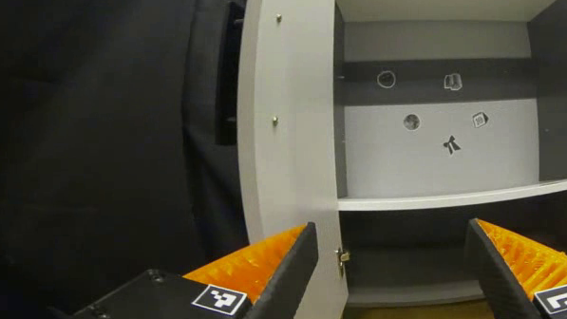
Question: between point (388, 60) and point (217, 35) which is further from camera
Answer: point (217, 35)

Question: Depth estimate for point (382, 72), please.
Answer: about 623 mm

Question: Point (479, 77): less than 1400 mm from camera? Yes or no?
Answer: yes

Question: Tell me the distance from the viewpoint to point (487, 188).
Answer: about 591 mm

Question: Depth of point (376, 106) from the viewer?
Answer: about 642 mm

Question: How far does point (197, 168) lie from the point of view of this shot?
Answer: about 972 mm

